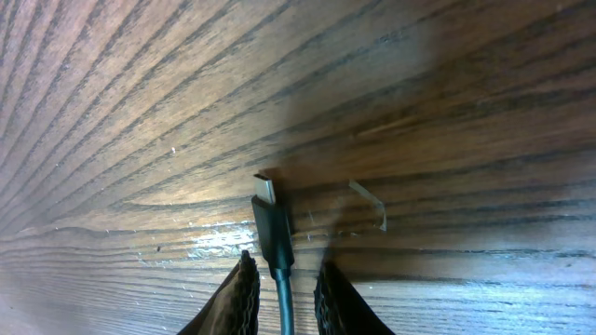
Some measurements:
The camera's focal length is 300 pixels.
1. What distance is the point at (142, 76) from the camera at (millimetres)?
90
2. How far into the scene is the point at (494, 34), counting from the camera (millimetres)?
51
3. How far does the camera sit from the point at (94, 248) (millimetres)?
168
4. Depth to the point at (23, 164), please. (in millimetres)
154
5. How far is the point at (390, 239) from me, looking through this camera (millimetres)?
80
6. What's the camera depth reading for the point at (102, 209) (millimetres)?
141
